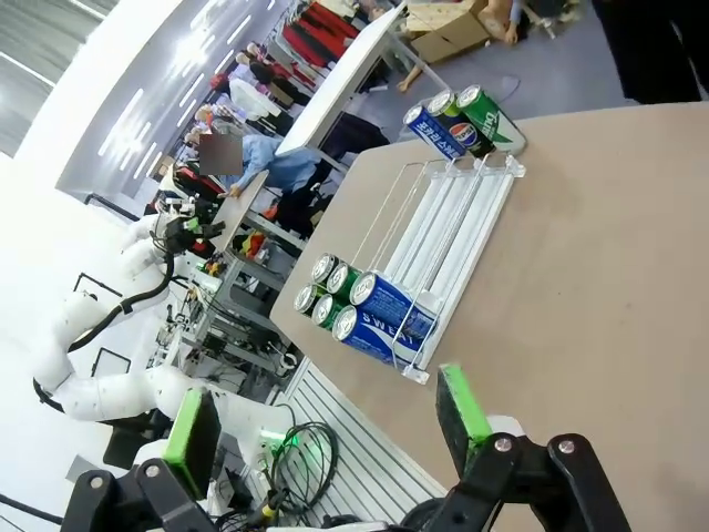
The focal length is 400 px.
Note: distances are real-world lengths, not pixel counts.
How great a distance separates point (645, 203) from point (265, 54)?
5.584 meters

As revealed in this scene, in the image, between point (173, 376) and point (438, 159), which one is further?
point (173, 376)

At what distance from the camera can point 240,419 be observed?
0.981 metres

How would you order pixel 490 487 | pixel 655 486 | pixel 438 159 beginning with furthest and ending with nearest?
pixel 438 159
pixel 655 486
pixel 490 487

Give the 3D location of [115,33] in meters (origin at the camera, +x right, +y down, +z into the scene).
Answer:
(-2.560, -2.580, 3.210)

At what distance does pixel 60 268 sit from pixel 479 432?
13.861 ft

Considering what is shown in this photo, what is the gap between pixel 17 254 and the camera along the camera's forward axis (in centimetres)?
291.7

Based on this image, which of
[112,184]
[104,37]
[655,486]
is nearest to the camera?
[655,486]

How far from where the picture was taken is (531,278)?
50.3 cm

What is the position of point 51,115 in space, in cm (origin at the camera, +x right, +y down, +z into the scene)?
(-312.1, -163.7, 306.4)

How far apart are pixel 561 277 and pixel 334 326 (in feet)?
1.032

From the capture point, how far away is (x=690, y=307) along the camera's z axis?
12.03 inches

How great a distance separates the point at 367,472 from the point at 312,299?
1.306ft

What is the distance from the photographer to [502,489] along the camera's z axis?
0.081m

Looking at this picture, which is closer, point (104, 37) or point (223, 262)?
point (223, 262)

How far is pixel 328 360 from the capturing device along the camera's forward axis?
0.809 m

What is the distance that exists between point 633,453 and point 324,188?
289.5 cm

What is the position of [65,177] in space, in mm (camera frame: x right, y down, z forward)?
(-3082, -1036, 3428)

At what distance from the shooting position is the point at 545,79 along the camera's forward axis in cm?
207.4

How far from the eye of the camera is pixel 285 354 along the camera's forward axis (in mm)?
2834

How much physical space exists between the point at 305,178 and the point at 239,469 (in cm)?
213.0

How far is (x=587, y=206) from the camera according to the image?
1.550 feet

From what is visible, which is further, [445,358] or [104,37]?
[104,37]
